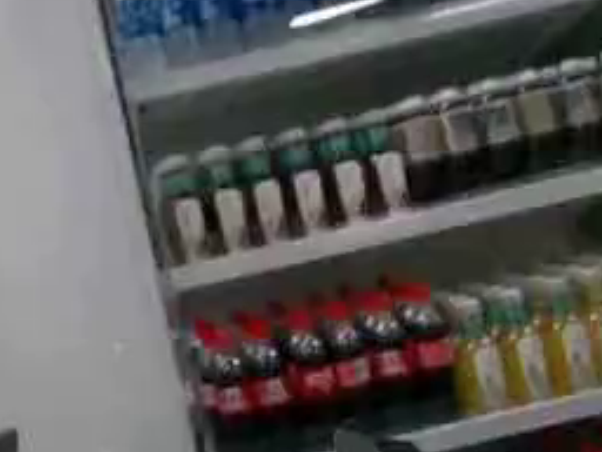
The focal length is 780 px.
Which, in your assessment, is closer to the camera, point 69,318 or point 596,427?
point 596,427

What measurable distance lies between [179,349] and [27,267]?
775 mm

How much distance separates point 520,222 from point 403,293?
1.657 feet

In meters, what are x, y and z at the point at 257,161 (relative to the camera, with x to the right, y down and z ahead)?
(-0.081, -0.113, 1.384)

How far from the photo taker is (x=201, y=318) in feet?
5.262

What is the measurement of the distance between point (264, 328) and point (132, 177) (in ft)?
1.226

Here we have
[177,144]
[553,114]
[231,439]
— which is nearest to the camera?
[231,439]

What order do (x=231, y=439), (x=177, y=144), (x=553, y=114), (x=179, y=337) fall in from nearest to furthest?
(x=179, y=337) → (x=231, y=439) → (x=553, y=114) → (x=177, y=144)

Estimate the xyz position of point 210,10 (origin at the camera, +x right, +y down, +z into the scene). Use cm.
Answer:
(-16.5, -38.4, 139.8)

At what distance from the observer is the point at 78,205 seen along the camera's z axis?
71.96 inches

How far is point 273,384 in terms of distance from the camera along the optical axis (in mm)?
1312

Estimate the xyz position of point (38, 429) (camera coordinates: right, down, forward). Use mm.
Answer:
(-622, 487, 1760)

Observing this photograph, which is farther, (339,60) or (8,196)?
(8,196)

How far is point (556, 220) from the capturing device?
1834mm

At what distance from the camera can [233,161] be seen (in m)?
1.380

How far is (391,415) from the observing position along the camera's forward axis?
4.502 ft

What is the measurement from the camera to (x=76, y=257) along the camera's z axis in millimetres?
1812

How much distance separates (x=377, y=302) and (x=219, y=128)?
523 millimetres

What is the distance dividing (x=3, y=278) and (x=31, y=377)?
24.9 cm

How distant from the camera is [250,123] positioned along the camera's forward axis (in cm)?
168.3

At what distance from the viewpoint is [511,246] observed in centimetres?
181.0

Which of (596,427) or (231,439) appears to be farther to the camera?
(596,427)

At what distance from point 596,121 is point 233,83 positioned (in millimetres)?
641
